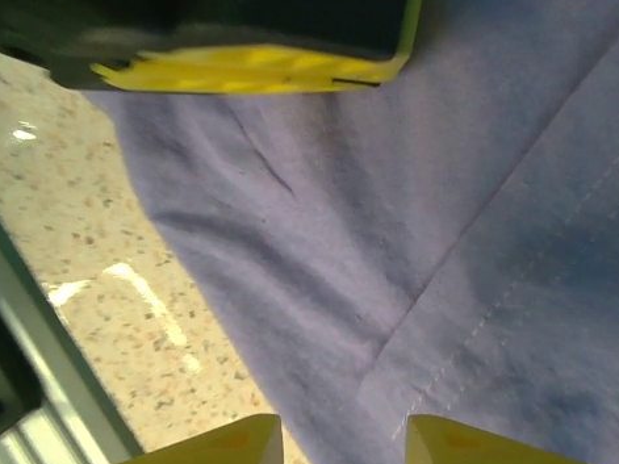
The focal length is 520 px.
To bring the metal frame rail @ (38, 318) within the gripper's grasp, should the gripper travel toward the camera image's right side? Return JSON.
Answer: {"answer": "no"}
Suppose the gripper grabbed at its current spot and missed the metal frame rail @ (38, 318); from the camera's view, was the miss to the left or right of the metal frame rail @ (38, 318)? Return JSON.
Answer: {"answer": "right"}
